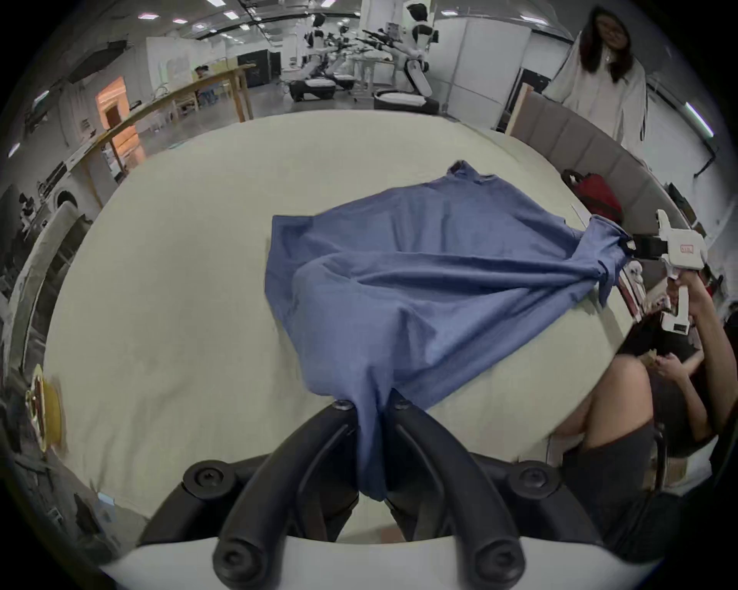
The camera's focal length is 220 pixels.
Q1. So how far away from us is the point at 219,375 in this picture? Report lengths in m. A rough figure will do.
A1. Roughly 0.18 m

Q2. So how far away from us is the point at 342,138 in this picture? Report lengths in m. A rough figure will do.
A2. Roughly 0.50 m

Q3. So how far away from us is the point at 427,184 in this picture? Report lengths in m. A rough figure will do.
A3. Roughly 0.36 m

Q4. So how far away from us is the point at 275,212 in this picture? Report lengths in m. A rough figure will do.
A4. Roughly 0.31 m

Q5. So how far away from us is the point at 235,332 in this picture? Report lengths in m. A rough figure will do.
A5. Roughly 0.21 m

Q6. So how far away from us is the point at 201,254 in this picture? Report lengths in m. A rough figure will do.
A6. Roughly 0.26 m

